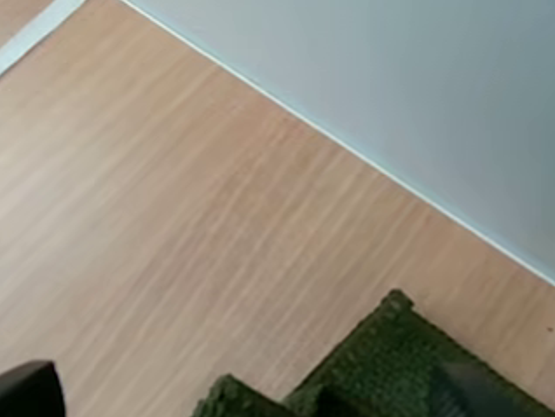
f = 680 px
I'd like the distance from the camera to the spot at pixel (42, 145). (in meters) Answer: The spot at pixel (42, 145) sits about 0.227 meters away.
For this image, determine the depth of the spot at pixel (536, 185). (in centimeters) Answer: Maybe 13.1 centimeters.
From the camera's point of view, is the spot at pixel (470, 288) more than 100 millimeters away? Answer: Yep.
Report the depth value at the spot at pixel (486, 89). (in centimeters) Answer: It's about 11.7 centimeters away.
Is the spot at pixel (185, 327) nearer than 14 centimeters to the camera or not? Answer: Nope.
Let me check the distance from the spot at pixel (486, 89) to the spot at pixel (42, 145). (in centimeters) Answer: It comes to 15.8 centimeters.
